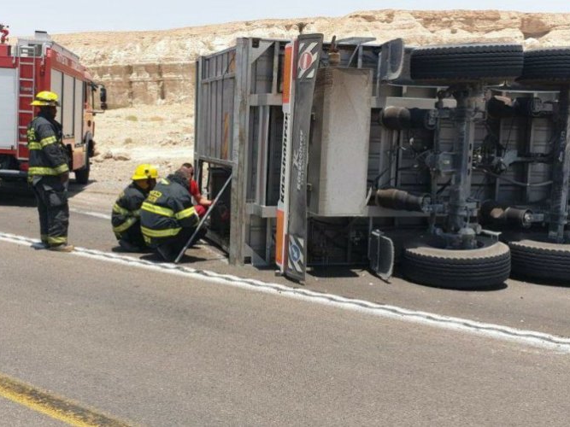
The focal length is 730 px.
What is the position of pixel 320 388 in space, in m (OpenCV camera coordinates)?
(0.23, 1.13, 4.72)

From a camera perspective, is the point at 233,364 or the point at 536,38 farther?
the point at 536,38

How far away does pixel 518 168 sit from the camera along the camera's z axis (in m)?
9.78

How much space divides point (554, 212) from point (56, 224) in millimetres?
6170

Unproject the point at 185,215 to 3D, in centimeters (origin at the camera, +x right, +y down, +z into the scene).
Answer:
(-120, 3, 876)

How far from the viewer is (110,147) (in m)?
32.7

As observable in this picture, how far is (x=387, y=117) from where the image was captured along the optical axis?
8616 millimetres

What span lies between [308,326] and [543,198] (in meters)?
5.22

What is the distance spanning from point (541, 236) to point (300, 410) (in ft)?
18.2

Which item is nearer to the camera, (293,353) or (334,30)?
(293,353)

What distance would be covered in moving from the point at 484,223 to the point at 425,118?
1.89 m

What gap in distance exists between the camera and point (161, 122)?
4487cm

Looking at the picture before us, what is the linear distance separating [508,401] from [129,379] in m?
2.43

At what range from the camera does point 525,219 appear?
8689mm

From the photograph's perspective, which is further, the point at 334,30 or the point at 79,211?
the point at 334,30

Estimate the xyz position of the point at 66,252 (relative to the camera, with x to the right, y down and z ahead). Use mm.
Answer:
(-2810, 500, 9412)

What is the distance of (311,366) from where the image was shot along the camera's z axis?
5143mm

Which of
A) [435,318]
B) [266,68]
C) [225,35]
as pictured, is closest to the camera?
[435,318]

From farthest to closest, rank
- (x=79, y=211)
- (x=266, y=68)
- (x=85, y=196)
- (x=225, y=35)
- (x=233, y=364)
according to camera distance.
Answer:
(x=225, y=35) > (x=85, y=196) > (x=79, y=211) > (x=266, y=68) > (x=233, y=364)

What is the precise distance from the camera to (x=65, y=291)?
284 inches

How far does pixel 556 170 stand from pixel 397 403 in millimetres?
5130

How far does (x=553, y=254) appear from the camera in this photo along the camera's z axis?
26.7 ft

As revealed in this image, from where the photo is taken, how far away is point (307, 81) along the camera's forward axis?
24.9ft
